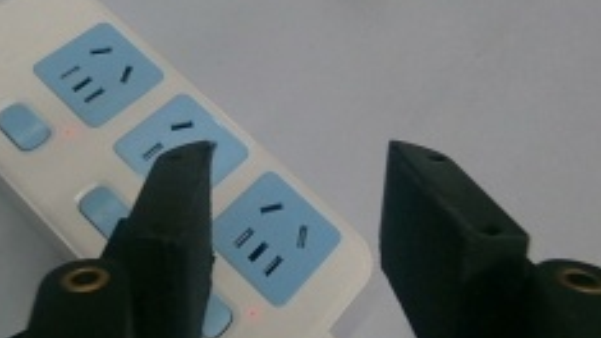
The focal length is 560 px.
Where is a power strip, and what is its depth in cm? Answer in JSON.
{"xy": [62, 98], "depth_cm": 19.0}
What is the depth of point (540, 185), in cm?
24.3
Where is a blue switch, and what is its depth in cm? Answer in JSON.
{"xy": [19, 121], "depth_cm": 18.4}
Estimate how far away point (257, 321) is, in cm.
16.8
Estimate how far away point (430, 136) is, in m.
0.245
